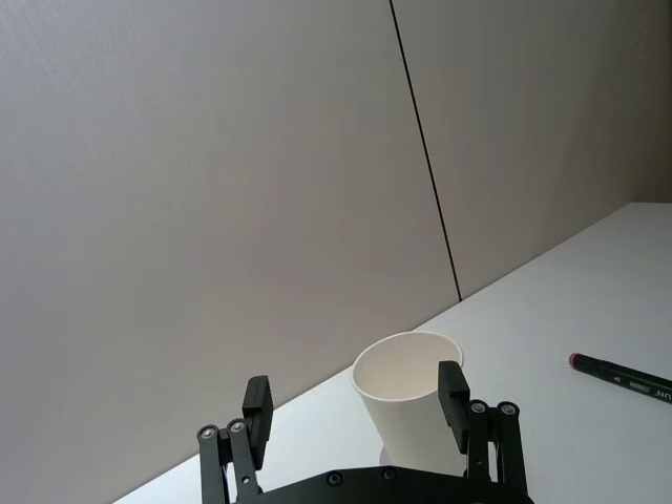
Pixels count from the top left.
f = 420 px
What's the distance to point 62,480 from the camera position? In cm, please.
~39.9 cm
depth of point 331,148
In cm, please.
~49.0 cm
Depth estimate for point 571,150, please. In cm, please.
~67.7 cm
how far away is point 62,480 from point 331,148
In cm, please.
~44.0 cm
